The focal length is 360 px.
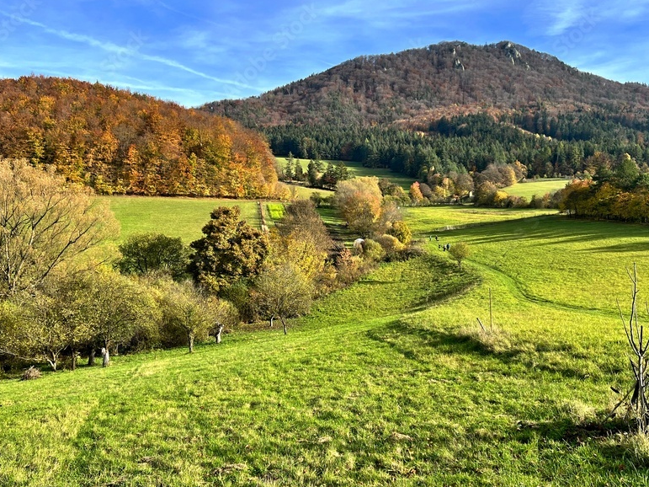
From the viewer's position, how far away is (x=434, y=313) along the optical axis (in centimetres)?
2498

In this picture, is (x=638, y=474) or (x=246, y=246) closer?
(x=638, y=474)

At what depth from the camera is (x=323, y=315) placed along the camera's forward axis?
136 ft

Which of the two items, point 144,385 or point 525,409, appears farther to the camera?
point 144,385

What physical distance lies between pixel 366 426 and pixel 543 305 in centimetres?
2832

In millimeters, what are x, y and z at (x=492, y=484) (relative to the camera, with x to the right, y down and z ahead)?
(3440, 4927, 7525)

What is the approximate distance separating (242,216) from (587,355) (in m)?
63.0

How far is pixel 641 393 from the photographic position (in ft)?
28.4

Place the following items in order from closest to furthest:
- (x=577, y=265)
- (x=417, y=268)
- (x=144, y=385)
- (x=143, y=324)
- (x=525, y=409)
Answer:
(x=525, y=409)
(x=144, y=385)
(x=143, y=324)
(x=577, y=265)
(x=417, y=268)

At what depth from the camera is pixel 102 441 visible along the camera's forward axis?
10783 mm

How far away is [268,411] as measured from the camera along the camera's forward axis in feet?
40.5

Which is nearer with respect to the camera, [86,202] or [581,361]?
[581,361]

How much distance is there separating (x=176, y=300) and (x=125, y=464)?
22.4 metres

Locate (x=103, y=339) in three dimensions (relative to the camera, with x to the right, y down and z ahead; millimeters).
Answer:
(-16542, 7143, 26999)

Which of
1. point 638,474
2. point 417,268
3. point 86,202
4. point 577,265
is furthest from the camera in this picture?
point 417,268

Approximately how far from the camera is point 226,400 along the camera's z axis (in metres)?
13.7

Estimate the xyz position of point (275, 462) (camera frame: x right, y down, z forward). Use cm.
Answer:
(-123, 550, 914)

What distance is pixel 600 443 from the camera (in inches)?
329

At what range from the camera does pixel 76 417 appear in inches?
496

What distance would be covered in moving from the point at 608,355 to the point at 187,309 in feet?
89.2

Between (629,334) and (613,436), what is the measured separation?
2.58 meters

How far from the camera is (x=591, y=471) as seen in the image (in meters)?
7.51

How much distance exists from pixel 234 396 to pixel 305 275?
30.1m
